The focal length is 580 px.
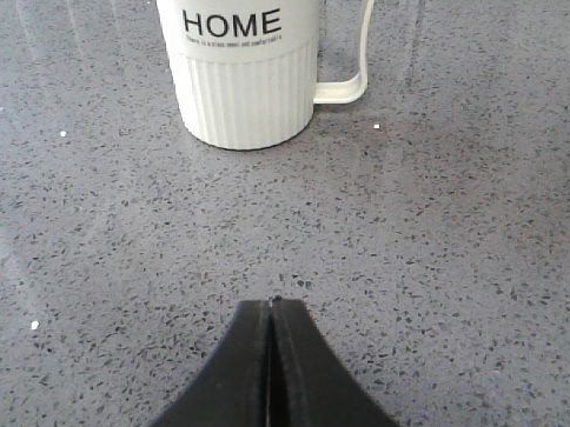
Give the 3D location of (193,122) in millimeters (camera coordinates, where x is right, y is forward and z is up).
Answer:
(-50, 313, 49)

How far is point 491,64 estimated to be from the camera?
366mm

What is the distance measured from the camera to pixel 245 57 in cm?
27.1

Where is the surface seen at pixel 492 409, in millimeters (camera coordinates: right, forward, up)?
(72, 206, -68)

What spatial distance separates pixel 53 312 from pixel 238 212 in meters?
0.09

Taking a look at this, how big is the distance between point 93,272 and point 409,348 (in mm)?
138

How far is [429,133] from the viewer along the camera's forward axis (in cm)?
31.8

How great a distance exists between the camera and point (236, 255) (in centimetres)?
25.9

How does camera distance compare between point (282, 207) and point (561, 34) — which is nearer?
point (282, 207)

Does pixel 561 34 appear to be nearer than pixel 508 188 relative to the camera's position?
No

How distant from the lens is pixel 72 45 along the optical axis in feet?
1.29

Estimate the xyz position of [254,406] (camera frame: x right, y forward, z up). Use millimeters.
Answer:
(-4, 76, -25)

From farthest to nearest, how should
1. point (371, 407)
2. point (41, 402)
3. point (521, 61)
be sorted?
1. point (521, 61)
2. point (41, 402)
3. point (371, 407)

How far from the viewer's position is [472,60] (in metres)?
0.37

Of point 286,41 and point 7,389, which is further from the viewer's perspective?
point 286,41

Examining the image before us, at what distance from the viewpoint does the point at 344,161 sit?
0.30m

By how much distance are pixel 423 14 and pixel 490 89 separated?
3.94 inches

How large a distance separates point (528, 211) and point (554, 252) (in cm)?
2.6

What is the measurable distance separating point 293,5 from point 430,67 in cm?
13.4

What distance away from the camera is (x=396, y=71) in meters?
0.36

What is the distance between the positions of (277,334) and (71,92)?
0.30 metres

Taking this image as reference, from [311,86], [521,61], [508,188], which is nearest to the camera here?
[508,188]

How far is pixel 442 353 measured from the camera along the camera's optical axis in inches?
8.74
